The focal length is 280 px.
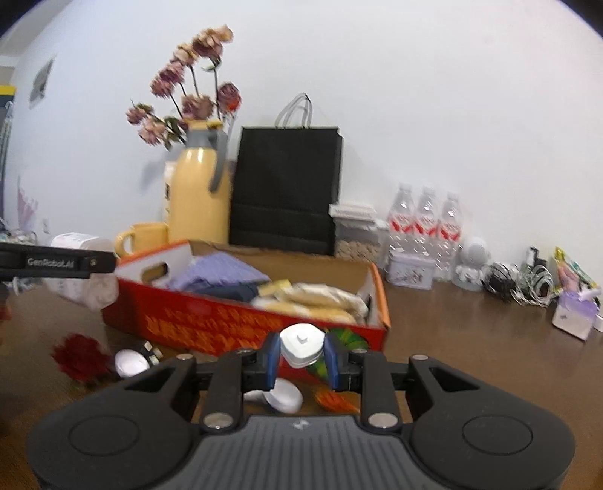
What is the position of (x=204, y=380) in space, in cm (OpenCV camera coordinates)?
(-3.3, 3.7, 8.6)

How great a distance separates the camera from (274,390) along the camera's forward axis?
21.3 centimetres

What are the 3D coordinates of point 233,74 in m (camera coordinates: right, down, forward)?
(-0.209, -0.602, 0.678)

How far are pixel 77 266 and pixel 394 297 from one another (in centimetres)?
48.4

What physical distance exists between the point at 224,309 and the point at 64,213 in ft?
4.661

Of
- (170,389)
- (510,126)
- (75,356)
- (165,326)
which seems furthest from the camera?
(510,126)

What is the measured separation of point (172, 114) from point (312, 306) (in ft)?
2.826

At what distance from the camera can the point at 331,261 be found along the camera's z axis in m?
0.440

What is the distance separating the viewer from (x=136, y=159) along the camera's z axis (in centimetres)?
83.4

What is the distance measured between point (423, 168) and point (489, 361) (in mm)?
512

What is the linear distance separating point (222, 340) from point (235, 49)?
2.856ft

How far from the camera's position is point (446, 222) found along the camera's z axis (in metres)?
0.607

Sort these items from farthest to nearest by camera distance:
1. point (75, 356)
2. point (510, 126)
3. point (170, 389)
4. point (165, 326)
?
point (510, 126), point (165, 326), point (75, 356), point (170, 389)

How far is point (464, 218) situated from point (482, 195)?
8.4 centimetres

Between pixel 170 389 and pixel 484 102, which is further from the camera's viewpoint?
pixel 484 102

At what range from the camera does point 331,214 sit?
0.563 m

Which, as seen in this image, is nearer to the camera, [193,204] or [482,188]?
[193,204]

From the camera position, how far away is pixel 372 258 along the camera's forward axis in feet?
1.941

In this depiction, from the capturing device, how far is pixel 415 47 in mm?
536

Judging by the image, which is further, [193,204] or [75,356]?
[193,204]

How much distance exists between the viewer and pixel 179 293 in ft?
0.796

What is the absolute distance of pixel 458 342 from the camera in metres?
0.344

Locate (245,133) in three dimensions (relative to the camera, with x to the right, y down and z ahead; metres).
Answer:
(-0.141, -0.343, 0.623)
